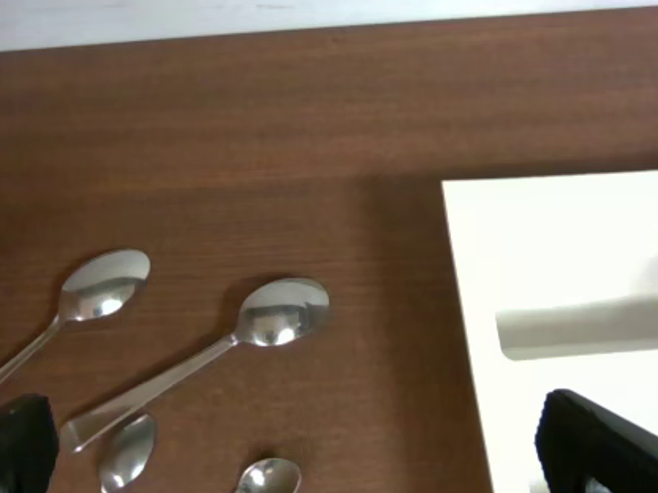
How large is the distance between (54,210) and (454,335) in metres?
0.296

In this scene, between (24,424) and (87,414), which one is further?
(87,414)

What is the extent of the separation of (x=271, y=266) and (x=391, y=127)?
148 mm

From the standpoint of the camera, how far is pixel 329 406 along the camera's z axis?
0.320 meters

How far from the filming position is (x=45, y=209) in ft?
1.193

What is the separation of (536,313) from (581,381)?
0.181 ft

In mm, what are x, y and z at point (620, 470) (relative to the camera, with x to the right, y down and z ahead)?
(41, 32, 75)

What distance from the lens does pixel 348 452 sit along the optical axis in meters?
0.311

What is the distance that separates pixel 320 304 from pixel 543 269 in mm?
156

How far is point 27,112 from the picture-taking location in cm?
39.6

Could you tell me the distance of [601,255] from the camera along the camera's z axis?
1.202 feet

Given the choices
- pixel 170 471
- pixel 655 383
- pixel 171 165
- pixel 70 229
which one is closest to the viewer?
pixel 170 471

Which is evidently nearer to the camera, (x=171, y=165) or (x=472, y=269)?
(x=472, y=269)

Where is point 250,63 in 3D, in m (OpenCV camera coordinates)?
(-0.066, -0.153, 0.424)

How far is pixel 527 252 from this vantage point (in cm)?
36.4

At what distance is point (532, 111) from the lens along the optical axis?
416 mm

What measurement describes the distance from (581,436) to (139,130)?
382mm

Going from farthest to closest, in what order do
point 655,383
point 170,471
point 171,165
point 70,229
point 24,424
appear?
point 171,165 > point 70,229 > point 655,383 > point 170,471 > point 24,424

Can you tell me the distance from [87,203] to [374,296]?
21.8 centimetres

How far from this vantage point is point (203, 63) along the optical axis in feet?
1.386

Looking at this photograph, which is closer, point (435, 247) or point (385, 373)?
point (385, 373)

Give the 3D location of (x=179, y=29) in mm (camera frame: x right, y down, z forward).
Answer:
(-127, -185, 426)

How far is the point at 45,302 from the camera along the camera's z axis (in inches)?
13.25
